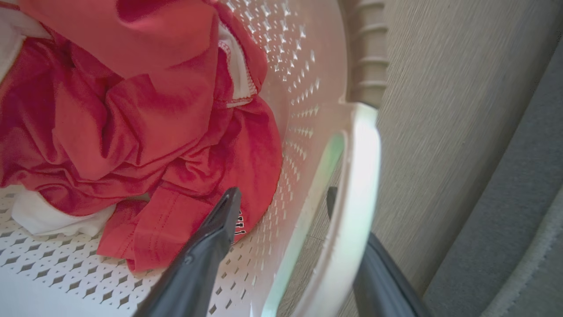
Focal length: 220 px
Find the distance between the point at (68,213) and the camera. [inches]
5.5
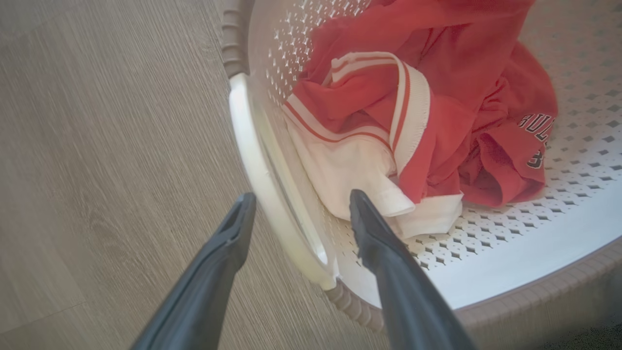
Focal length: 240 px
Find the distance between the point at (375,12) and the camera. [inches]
6.4
